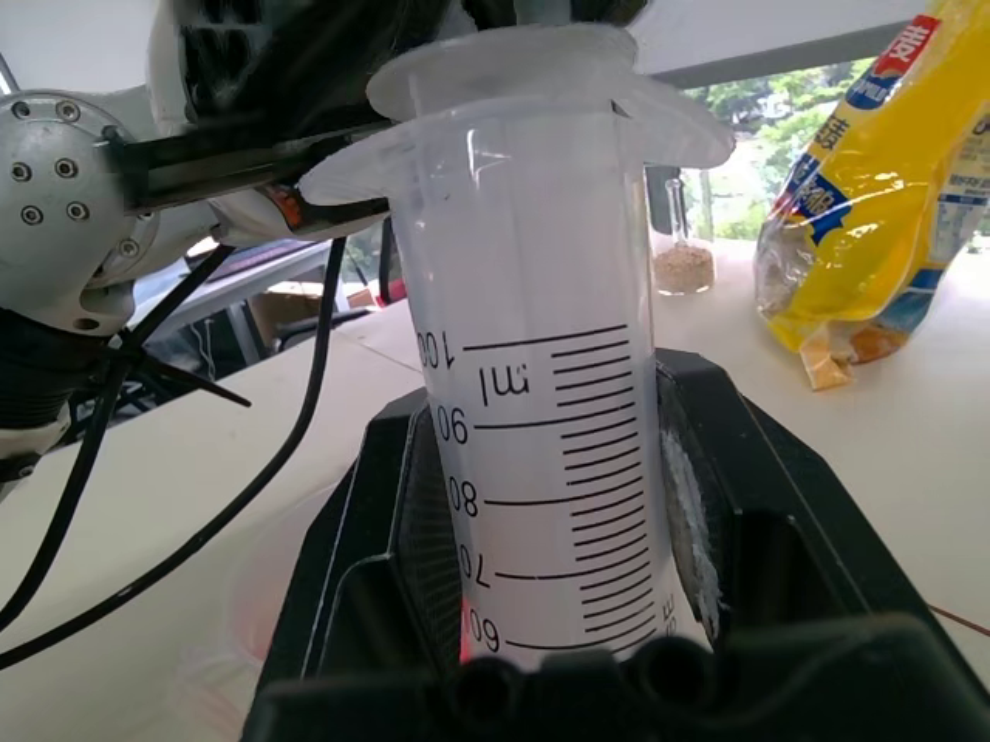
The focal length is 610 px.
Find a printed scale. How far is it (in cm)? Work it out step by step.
Pixel: (563, 464)
Edge pixels: (472, 36), (677, 617)
Apparent size = √((677 - 472)² + (617 - 36)²) = 616 px
True size ≈ 8.4 cm
Depth = focal length × true size / apparent size = 610 × 8.4 / 616 = 8.3 cm
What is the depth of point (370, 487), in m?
0.07
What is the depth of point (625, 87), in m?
0.07
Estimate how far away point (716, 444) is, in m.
0.07
